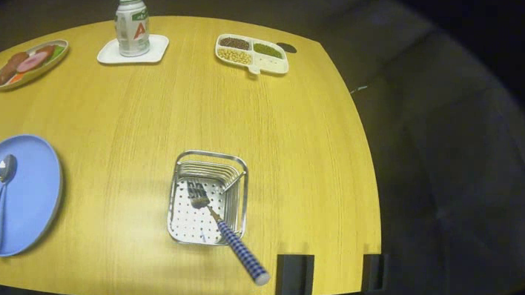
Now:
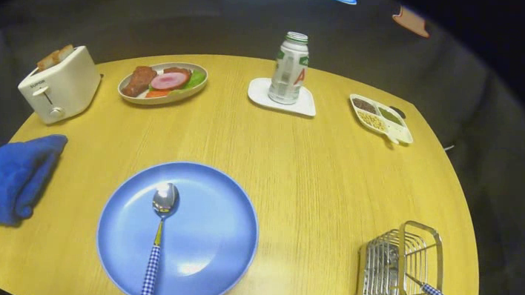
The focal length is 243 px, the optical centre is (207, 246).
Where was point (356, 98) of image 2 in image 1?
[227, 38]
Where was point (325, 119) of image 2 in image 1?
[174, 62]
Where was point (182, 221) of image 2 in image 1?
[17, 184]
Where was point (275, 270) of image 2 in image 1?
[86, 215]
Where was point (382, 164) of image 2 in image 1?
[231, 96]
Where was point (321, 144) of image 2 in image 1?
[156, 86]
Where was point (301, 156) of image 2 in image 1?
[127, 102]
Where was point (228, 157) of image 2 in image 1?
[59, 118]
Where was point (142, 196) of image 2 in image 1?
out of view
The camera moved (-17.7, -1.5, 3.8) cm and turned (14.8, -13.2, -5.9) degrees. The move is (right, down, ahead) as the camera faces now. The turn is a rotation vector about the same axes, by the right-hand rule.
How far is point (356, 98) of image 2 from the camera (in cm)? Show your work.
Match in image 1: (227, 38)
Lens distortion: too large to triangulate
Depth by eye ≈ 39.4 cm
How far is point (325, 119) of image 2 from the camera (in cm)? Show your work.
Match in image 1: (174, 62)
Lens distortion: too large to triangulate
Depth by eye ≈ 38.1 cm
